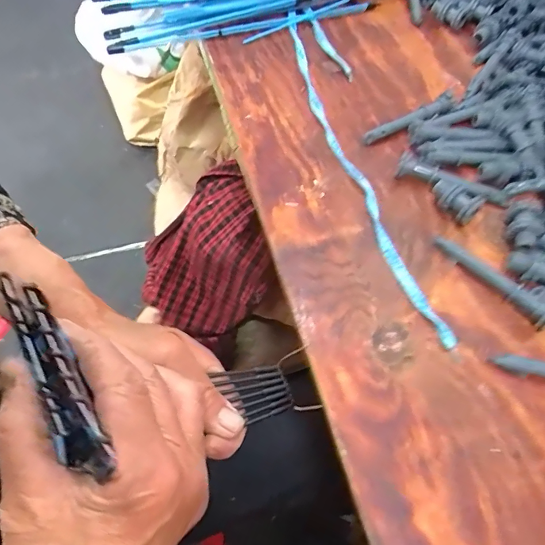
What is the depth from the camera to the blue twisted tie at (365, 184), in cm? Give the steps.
Edges: (290, 34), (450, 349)
Physical size across the line of sight ≈ 30.7 cm
Size in the image = √((450 − 290)² + (349 − 34)²) = 353 px
Focal length ≈ 430 px
Distance = focal length × physical size / size in the image = 430 × 30.7 / 353 = 37.4 cm
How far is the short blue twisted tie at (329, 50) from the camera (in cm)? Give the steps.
Edges: (310, 21), (351, 80)
Physical size across the line of sight ≈ 7.5 cm
Size in the image = √((351 − 310)² + (80 − 21)²) = 72 px
Distance = focal length × physical size / size in the image = 430 × 7.5 / 72 = 44.8 cm
